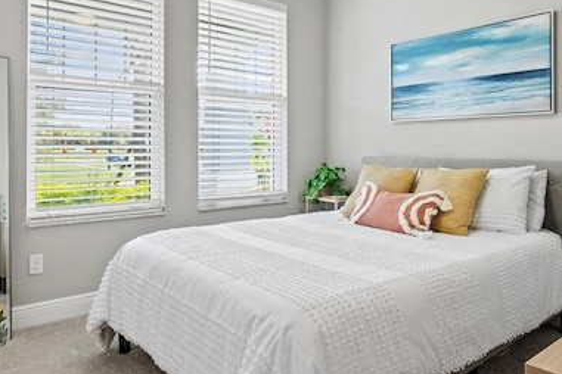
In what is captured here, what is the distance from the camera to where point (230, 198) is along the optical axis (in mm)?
3935

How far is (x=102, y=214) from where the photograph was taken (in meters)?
3.29

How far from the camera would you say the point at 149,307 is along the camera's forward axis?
2149mm

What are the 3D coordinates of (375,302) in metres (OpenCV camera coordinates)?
(0.33, 0.39, 1.63)

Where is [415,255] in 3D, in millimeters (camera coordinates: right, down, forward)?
(619, 310, 2150)

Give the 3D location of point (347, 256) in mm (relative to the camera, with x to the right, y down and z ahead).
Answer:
(305, 313, 2142)

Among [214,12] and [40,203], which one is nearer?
[40,203]

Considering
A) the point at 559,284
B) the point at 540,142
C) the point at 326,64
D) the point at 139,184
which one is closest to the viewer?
the point at 559,284

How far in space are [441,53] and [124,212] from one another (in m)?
2.59

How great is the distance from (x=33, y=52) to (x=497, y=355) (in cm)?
316

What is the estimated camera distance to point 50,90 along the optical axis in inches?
121

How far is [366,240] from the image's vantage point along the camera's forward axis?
2.47 meters

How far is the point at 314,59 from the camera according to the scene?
4.40 metres

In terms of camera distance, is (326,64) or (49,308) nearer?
(49,308)

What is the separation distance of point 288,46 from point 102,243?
229 cm

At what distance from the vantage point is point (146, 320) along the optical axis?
216 cm

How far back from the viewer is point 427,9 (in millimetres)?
3517

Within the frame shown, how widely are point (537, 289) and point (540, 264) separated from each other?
134mm

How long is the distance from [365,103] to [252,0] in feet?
4.32

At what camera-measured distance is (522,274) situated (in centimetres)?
224

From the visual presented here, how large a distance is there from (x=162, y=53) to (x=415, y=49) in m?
1.94

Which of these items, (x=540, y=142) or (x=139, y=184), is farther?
(x=139, y=184)

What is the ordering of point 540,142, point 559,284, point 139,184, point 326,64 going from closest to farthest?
point 559,284
point 540,142
point 139,184
point 326,64
